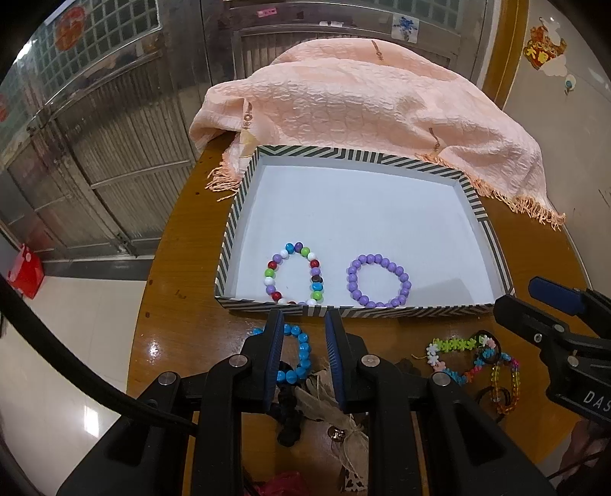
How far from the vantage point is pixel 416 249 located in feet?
0.860

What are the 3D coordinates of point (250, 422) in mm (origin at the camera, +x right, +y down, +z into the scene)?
(-49, 148, 166)

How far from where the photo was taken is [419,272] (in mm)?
246

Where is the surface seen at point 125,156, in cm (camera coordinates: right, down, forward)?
(-70.5, -38.8, 64.9)

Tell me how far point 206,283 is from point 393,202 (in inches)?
10.15

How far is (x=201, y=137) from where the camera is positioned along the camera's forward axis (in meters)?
0.392

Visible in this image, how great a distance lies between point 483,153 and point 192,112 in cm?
77.4

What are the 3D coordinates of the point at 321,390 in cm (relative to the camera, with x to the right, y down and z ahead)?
(1.2, 10.2, 15.7)

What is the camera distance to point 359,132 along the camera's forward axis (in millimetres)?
357

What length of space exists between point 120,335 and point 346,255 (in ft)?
4.407

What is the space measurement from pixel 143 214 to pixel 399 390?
1224 mm

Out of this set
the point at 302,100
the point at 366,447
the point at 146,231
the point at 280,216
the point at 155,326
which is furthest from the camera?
the point at 146,231

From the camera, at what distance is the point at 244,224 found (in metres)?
0.270

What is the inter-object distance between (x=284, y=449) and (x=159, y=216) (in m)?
1.118

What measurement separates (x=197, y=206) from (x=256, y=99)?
0.196 metres

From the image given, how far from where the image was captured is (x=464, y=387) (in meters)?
0.175

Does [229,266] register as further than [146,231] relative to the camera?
No

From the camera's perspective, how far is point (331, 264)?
249 millimetres

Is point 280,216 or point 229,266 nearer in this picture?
point 229,266

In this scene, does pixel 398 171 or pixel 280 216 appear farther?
pixel 398 171

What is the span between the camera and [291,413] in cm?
15.5

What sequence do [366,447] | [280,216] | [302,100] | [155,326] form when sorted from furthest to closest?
[302,100], [280,216], [155,326], [366,447]

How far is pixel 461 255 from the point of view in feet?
0.855
